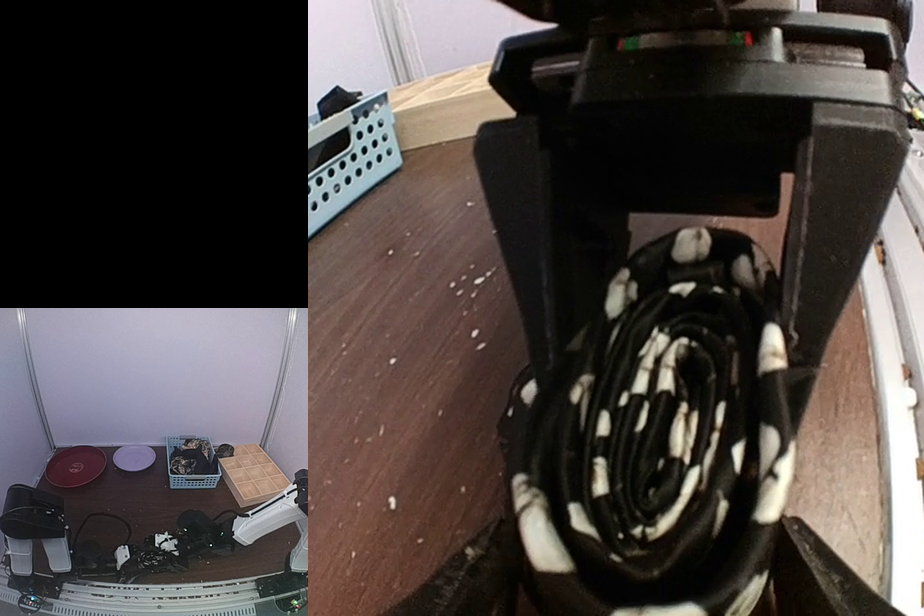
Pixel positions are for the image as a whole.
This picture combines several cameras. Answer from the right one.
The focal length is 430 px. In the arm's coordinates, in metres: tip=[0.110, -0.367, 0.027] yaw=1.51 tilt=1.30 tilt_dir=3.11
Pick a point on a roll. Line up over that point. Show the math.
Roll: at (660, 425)
Where the gripper would land: (643, 541)
Offset right in the picture: about 0.006 m
Offset up in the picture: about 0.013 m
Picture right, in the arm's axes = (cos(yaw), sin(yaw)) = (cos(1.51), sin(1.51)) = (0.061, 0.998)
Picture up, in the arm's axes = (-sin(yaw), cos(yaw)) = (-0.998, 0.061)
Move = offset right * picture right + offset up * picture up = 0.006 * (0.061, 0.998) + 0.013 * (-0.998, 0.061) = (-0.013, 0.007) m
Goal = tip + move = (0.110, -0.367) + (-0.013, 0.007) = (0.097, -0.360) m
Distance to move = sqrt((-0.013)^2 + 0.007^2) = 0.015 m
Already lined up (within 0.02 m)? 0.015 < 0.02, so yes
